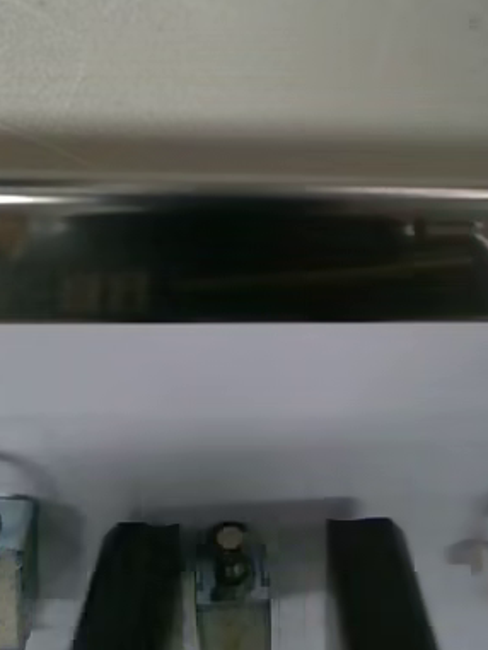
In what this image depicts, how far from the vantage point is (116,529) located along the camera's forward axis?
105mm

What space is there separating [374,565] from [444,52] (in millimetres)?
68

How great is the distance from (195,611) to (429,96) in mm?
87

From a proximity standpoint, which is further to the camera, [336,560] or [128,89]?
[336,560]

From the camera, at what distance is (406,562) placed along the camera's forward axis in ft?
0.320

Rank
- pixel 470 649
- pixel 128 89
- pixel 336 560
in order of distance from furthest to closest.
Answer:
pixel 470 649, pixel 336 560, pixel 128 89

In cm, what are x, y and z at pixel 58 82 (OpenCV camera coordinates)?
(-2.1, -2.7, 7.2)

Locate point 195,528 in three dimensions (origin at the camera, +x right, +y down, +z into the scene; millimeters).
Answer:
(-7, 31, 108)

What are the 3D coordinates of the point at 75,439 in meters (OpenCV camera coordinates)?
(-0.023, 0.016, 0.098)

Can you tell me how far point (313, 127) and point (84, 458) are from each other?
57 millimetres

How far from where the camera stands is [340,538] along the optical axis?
0.336 feet

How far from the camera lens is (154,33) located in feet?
0.228

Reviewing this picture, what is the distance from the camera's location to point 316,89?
74mm

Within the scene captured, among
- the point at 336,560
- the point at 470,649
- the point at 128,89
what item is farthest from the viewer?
the point at 470,649

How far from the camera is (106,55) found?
0.071 metres

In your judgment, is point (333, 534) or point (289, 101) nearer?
point (289, 101)

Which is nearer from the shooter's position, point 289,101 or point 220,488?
point 289,101

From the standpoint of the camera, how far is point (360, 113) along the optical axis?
75mm

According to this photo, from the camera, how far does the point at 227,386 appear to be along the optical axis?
94mm

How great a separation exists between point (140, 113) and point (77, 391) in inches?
1.55

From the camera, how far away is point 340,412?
3.83 inches

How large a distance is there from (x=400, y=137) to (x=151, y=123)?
0.096 ft
